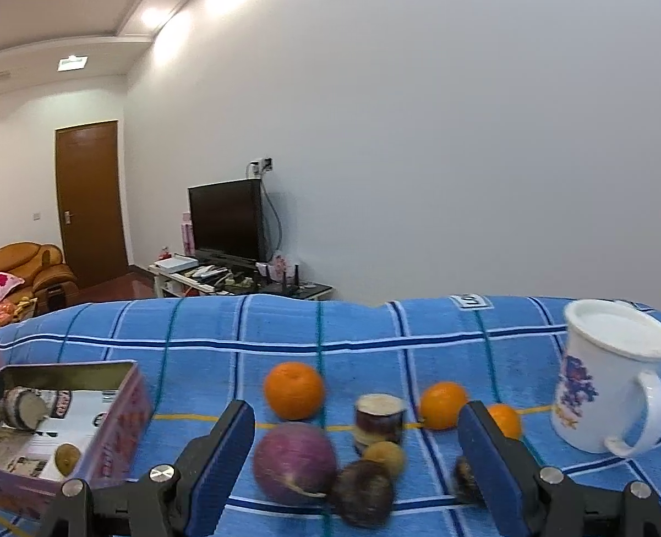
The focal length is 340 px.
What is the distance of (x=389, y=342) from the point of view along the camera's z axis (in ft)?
0.956

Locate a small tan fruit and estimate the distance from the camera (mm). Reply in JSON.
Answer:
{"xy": [384, 457], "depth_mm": 179}

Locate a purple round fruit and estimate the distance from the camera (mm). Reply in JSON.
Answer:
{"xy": [295, 461], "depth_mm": 158}

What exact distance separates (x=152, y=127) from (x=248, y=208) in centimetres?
207.2

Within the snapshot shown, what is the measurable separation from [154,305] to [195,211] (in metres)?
1.970

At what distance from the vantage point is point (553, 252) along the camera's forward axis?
3.125 ft

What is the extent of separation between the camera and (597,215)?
82.5 cm

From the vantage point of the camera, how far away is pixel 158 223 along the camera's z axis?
119.28 inches

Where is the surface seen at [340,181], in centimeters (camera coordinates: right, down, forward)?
(4.1, -39.6, 149.6)

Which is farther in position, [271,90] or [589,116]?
[271,90]

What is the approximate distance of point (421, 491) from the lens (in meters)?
0.171

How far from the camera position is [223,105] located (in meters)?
1.995

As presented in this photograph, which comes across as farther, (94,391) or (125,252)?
(125,252)

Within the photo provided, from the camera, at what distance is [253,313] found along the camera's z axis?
12.78 inches

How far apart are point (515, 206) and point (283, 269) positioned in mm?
1113

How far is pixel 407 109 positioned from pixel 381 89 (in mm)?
160

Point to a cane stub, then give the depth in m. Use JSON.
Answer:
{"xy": [378, 415], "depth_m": 0.203}

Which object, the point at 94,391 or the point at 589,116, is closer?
the point at 94,391

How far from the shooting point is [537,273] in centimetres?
100.2

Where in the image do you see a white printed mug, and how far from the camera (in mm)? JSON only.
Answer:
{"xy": [612, 377], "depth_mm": 155}

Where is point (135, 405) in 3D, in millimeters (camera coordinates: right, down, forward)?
(-164, 106, 228)
